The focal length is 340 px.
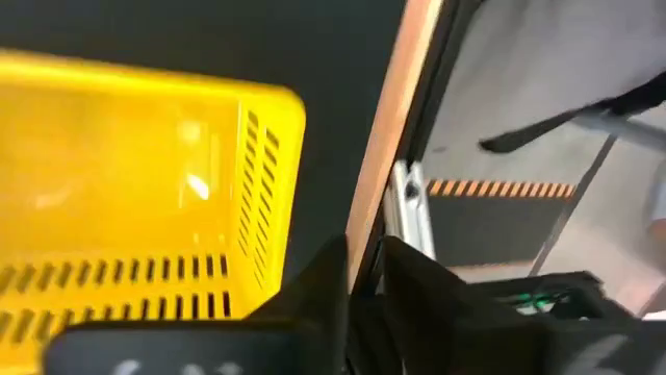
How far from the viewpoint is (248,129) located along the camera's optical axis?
0.547 feet

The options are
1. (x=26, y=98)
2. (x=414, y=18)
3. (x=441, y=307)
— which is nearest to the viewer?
(x=441, y=307)

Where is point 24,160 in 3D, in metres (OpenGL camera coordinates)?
(-0.138, 0.013, -0.148)

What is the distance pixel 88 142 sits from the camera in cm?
15.4

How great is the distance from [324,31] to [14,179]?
6.25 inches

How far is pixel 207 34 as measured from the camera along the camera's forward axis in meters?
0.152

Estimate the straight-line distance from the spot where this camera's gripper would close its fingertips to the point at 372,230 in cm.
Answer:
11.4

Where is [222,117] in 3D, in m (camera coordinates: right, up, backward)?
(-0.058, 0.037, -0.171)

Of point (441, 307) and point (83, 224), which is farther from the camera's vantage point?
point (83, 224)

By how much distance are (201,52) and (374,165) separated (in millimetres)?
117

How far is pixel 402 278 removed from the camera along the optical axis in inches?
3.22

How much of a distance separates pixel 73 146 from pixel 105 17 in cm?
5.9

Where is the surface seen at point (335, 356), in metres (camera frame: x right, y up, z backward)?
(0.000, -0.030, -0.062)

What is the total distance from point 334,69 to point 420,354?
0.151m

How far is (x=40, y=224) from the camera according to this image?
0.533 feet

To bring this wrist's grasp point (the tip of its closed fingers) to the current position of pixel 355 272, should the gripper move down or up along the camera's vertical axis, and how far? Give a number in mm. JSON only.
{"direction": "down", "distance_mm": 35}

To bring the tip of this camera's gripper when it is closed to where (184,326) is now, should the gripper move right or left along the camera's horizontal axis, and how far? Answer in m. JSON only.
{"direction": "left", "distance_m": 0.026}

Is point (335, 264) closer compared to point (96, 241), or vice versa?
point (335, 264)

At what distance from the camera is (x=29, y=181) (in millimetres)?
151

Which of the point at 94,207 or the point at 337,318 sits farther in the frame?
the point at 94,207

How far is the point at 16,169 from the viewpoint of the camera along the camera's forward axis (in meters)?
0.148

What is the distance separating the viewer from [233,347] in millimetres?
35

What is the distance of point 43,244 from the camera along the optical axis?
0.167 metres

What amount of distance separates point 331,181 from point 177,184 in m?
0.090

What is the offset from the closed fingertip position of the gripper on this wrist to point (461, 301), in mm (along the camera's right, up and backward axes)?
(14, -2, 46)

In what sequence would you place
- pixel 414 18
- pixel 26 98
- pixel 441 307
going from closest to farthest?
pixel 441 307 → pixel 26 98 → pixel 414 18
